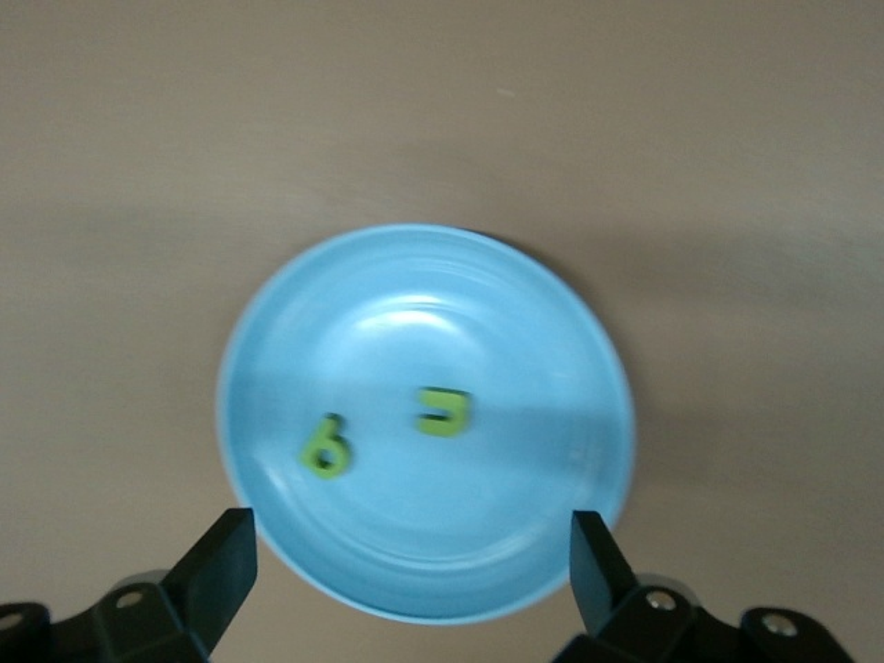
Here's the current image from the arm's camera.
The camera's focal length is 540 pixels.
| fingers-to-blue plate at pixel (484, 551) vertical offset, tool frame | down: 5.7 cm |
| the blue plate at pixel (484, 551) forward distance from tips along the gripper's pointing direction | 10.5 cm |
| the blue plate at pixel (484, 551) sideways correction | right: 2.9 cm |
